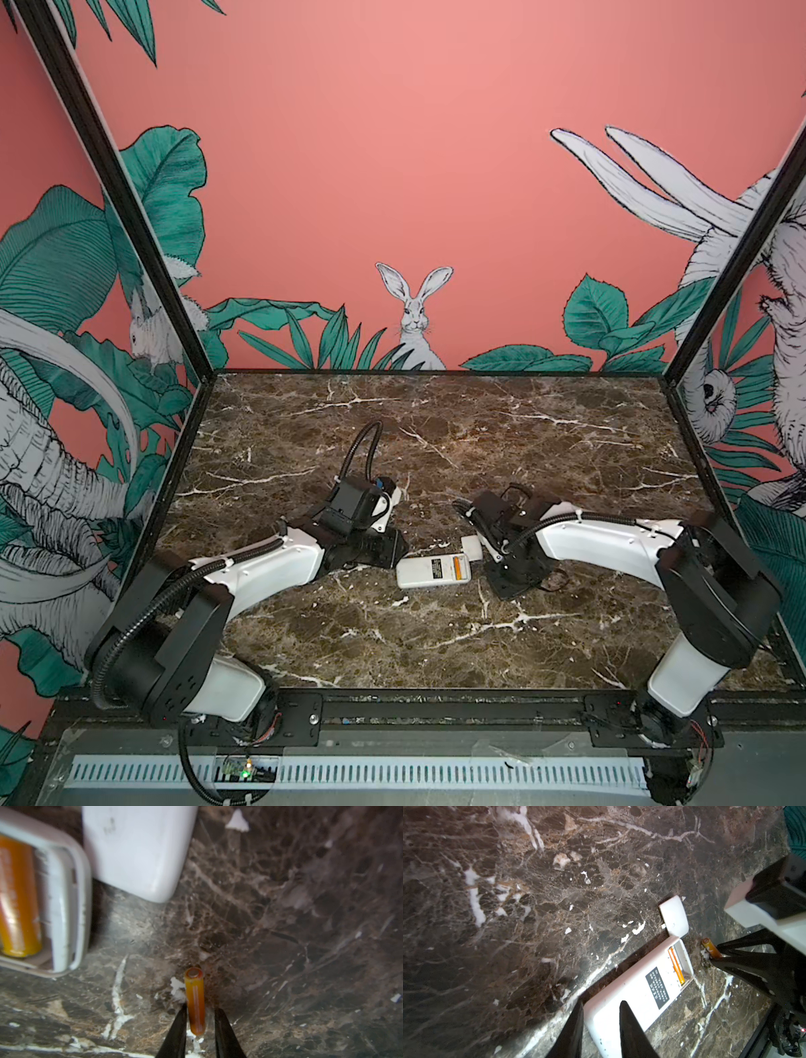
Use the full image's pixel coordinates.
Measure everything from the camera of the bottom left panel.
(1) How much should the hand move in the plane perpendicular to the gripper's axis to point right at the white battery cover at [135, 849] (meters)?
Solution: left 0.023, up 0.091
